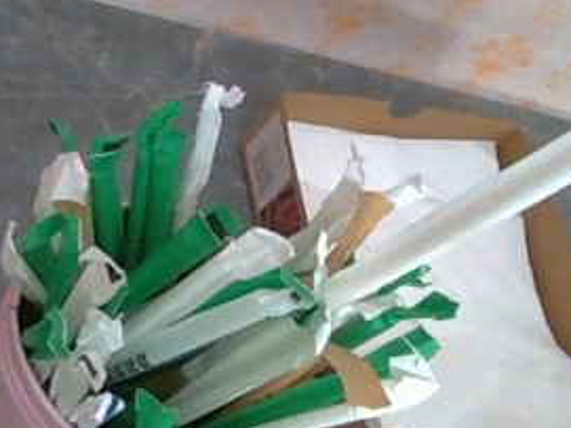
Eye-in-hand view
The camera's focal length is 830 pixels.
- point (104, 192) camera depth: 28.4 centimetres
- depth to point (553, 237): 60.8 centimetres
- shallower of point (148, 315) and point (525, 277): point (148, 315)
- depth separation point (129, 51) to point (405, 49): 12.9 centimetres
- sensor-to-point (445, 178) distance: 60.9 centimetres
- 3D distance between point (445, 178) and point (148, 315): 36.7 centimetres
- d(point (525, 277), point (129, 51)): 31.8 centimetres
